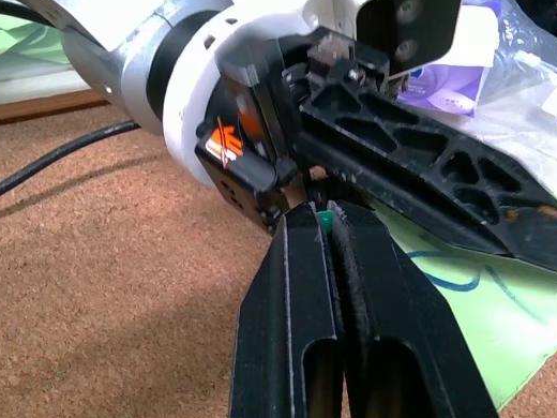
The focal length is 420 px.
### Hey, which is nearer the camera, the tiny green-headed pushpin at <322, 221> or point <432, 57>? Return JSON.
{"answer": "tiny green-headed pushpin at <322, 221>"}

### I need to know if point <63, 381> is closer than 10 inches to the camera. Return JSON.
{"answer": true}

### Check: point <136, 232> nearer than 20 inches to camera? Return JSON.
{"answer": true}

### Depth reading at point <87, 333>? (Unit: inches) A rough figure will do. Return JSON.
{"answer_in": 7}

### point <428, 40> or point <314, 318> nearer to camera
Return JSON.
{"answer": "point <314, 318>"}

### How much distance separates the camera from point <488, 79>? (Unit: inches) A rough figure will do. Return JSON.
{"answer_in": 17}

